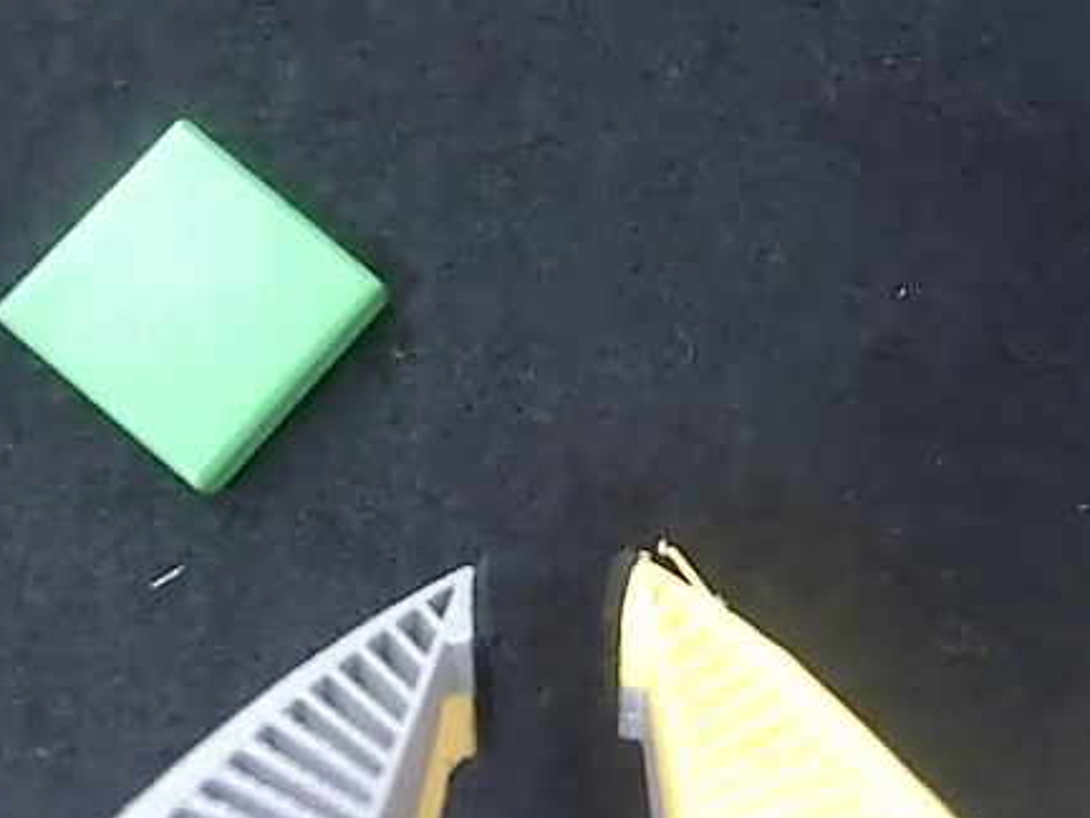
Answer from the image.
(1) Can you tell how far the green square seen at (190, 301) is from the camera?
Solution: Approximately 14.0 centimetres.
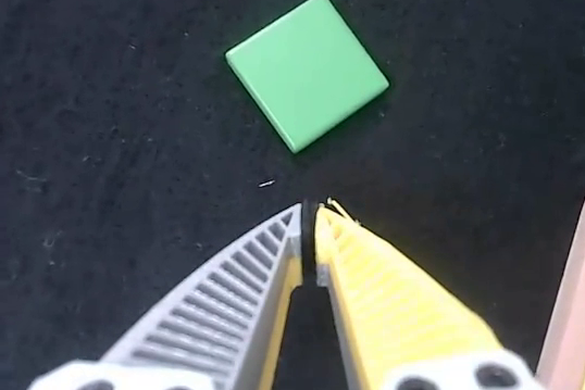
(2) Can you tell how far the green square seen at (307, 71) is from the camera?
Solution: Approximately 14.4 centimetres.
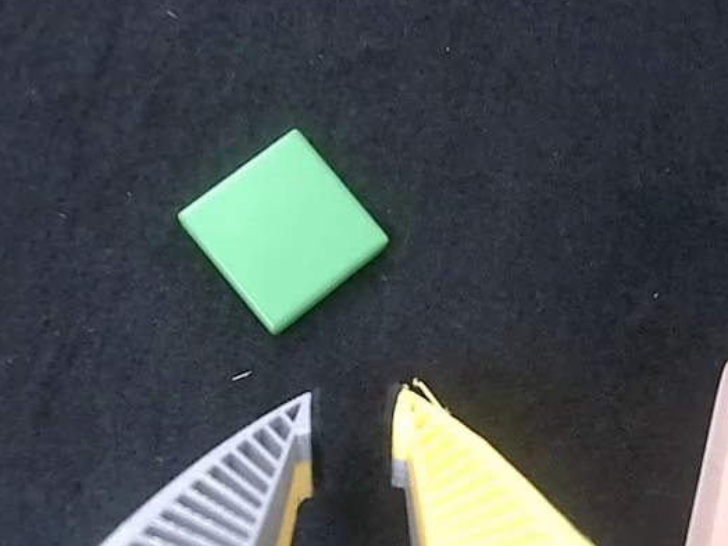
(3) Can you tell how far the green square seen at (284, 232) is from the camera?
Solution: Approximately 14.0 centimetres.
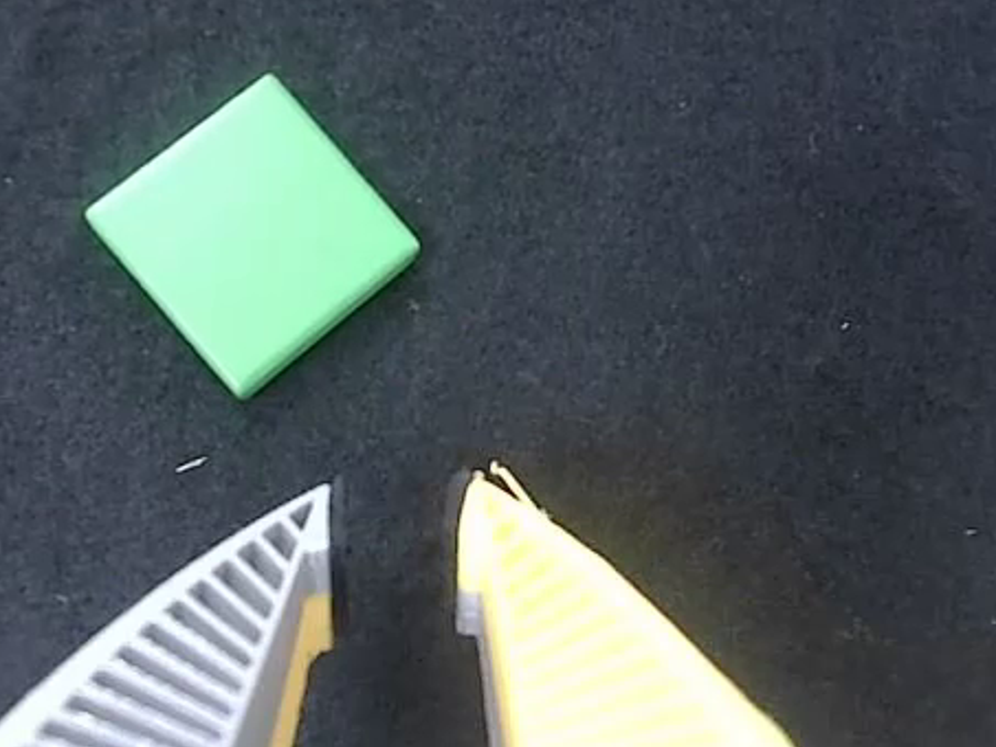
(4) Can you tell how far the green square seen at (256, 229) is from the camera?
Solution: Approximately 14.0 centimetres.
